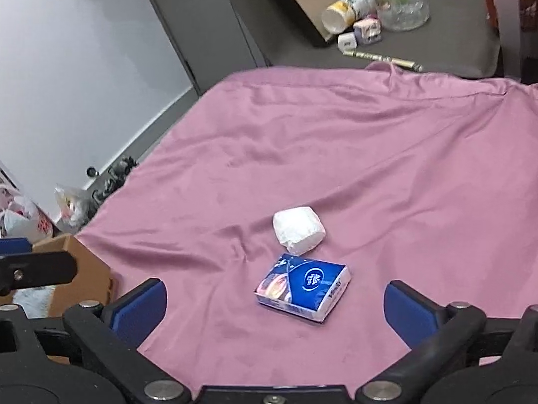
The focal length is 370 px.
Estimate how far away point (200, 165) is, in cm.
51.6
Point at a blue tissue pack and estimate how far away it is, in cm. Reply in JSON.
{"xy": [302, 287], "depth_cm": 30.6}
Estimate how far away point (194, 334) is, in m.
0.335
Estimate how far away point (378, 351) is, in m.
0.257
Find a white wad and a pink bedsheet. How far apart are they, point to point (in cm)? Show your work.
White wad: at (299, 230), depth ≈ 35.1 cm
Pink bedsheet: at (438, 174), depth ≈ 35.2 cm
Gap in the image plane ≈ 15.3 cm
Depth gap = 35.2 − 35.1 = 0.1 cm
Total distance = √(gap in the image plane² + depth gap²) = √(15.3² + 0.1²) = 15.3 cm
